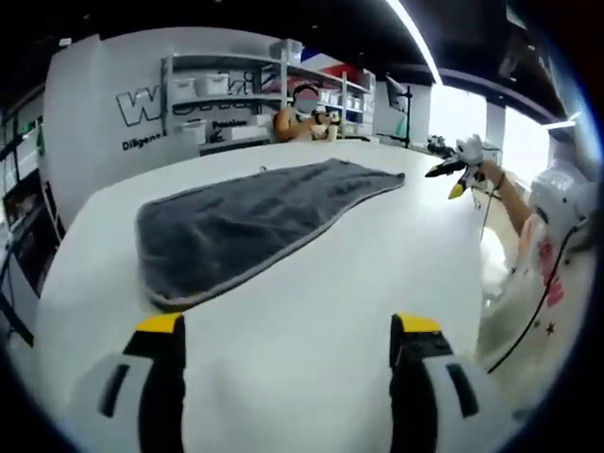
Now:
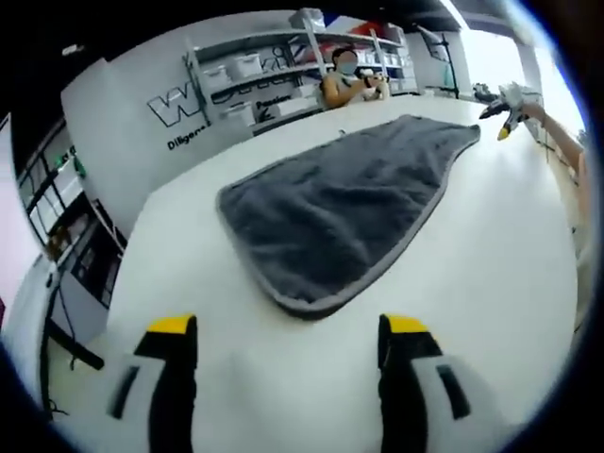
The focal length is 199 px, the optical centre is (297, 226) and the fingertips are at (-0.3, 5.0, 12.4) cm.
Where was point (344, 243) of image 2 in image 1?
[207, 264]
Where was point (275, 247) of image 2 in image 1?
[159, 259]
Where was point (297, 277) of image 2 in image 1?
[166, 282]
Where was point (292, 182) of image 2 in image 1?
[195, 209]
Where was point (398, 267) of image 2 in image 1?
[243, 288]
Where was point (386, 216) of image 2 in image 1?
[251, 247]
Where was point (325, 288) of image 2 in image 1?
[182, 292]
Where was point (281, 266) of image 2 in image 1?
[158, 273]
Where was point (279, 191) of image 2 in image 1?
[183, 215]
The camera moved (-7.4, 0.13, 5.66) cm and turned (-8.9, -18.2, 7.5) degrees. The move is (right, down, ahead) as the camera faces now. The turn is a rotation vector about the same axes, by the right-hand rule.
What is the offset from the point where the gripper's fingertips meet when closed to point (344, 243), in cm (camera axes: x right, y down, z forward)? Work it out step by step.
Match in image 1: (207, 264)
Lens distortion: too large to triangulate
Depth by eye: about 18.7 cm
Right of the camera = (x - centre x) * depth / focal length = (344 - 297) * 18.7 / 199 = 4.4 cm
Down from the camera = (y - centre y) * depth / focal length = (243 - 226) * 18.7 / 199 = 1.6 cm
From the fingertips = (right, down, depth) - fingertips = (4.4, 1.6, 18.7) - (-0.3, 5.0, 12.4) = (4.7, -3.4, 6.3) cm
Between the fingers? no
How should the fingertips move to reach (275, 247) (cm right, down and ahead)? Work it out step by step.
Match in image 1: (159, 259)
Lens distortion: too large to triangulate
Depth by eye: about 21.1 cm
Right of the camera = (x - centre x) * depth / focal length = (275 - 297) * 21.1 / 199 = -2.3 cm
Down from the camera = (y - centre y) * depth / focal length = (247 - 226) * 21.1 / 199 = 2.2 cm
From the fingertips = (right, down, depth) - fingertips = (-2.3, 2.2, 21.1) - (-0.3, 5.0, 12.4) = (-2.0, -2.8, 8.7) cm
Between the fingers? no
